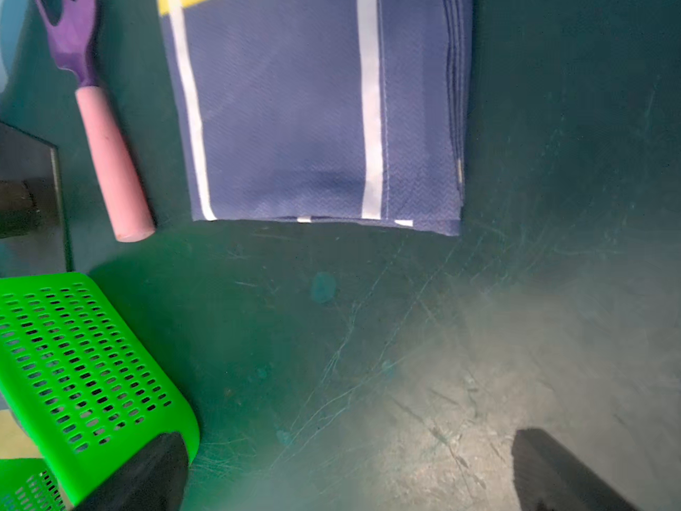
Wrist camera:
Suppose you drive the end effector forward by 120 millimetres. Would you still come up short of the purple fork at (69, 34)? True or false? true
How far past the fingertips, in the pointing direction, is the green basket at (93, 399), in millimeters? 115
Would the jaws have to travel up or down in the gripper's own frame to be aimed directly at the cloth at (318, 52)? up
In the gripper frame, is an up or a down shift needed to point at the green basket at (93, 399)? down
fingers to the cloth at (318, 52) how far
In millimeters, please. 156
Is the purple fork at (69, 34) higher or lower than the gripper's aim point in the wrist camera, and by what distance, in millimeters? 110 up
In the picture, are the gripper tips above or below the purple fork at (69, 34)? below
